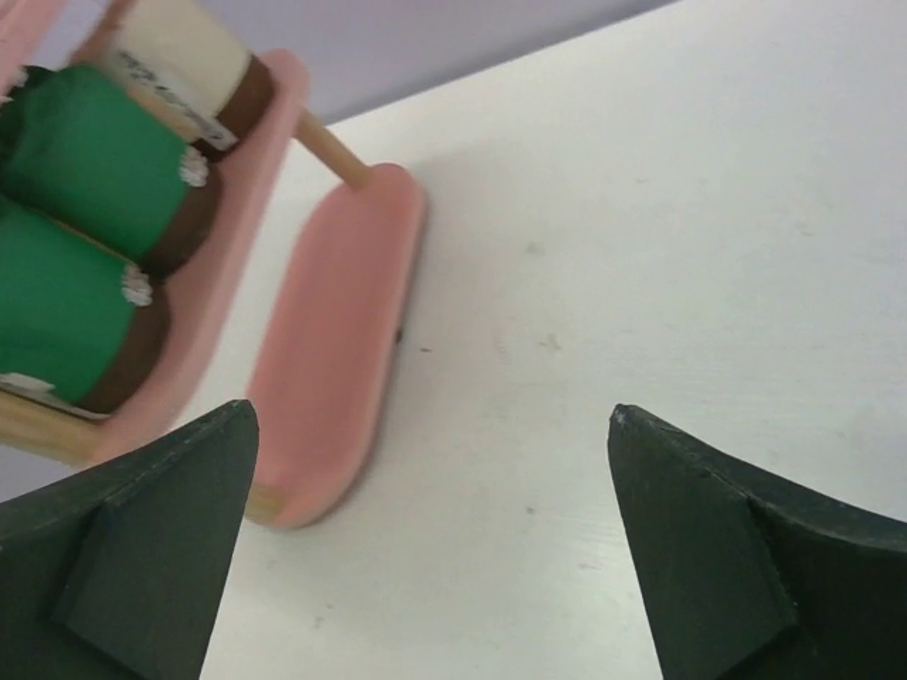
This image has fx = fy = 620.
Question: Is it false that the roll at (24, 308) sits left of the photo's centre?
Answer: no

Question: Would a rule saying the gripper must be to the left of the roll, in the camera's view, be satisfied?
Answer: no

